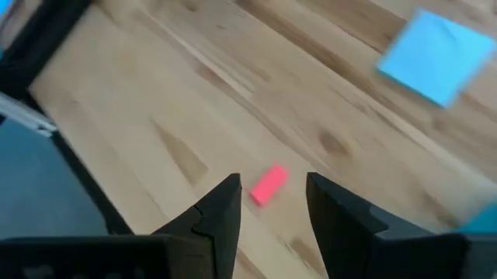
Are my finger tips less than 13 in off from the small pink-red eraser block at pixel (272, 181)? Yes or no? yes
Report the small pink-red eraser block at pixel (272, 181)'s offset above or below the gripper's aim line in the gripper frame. 3.3 in down
